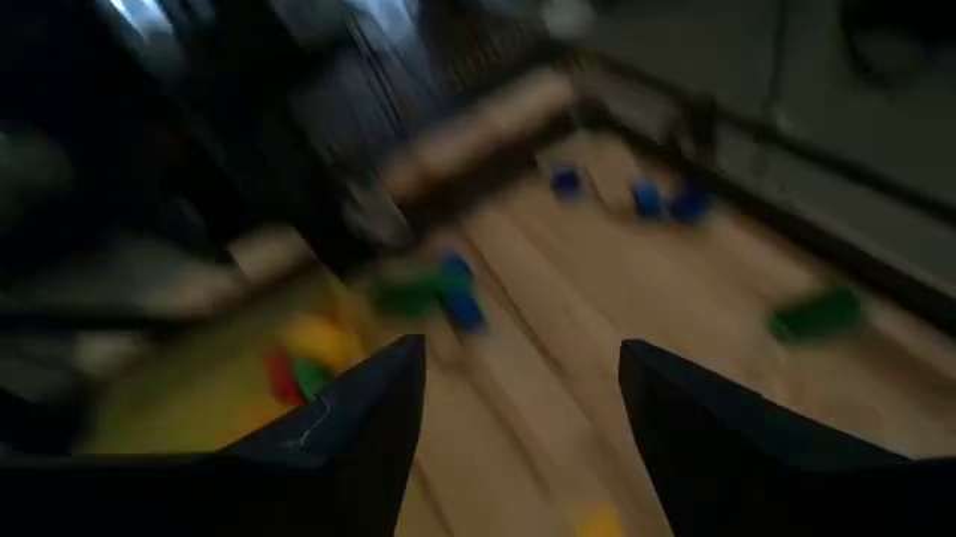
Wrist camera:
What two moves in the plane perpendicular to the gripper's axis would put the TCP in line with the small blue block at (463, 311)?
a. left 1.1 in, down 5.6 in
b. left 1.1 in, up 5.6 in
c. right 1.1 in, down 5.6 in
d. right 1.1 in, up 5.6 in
a
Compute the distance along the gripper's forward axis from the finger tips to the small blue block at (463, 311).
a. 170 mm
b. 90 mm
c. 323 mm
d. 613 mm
c
